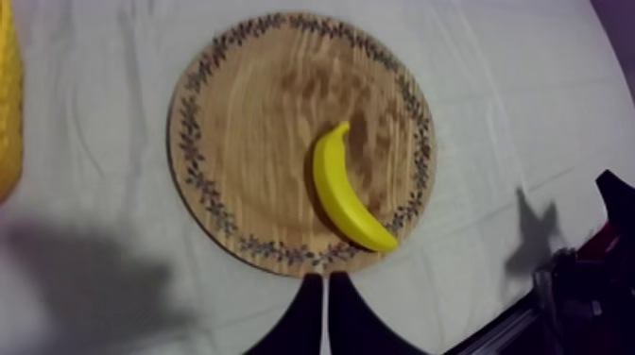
- Tell me the distance from the viewpoint to the banana. Answer in millimetres.
= 400
- Taking 450 mm as the threshold, is the spot at column 11, row 166 beyond it from the camera?
= No
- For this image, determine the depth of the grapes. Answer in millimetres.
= No grapes visible
- From where this photo was taken, how far away is the spot at column 18, row 59, in millimetres?
= 273
